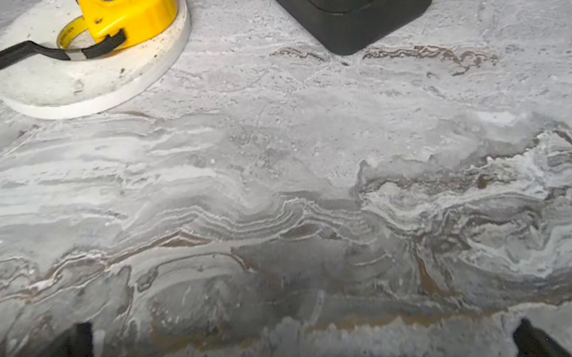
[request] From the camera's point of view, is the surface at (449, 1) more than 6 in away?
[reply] yes
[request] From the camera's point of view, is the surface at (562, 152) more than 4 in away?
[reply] yes
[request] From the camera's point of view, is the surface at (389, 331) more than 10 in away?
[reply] no
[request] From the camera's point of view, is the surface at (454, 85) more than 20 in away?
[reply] no
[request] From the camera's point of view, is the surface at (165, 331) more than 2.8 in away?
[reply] yes
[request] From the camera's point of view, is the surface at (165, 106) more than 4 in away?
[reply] yes
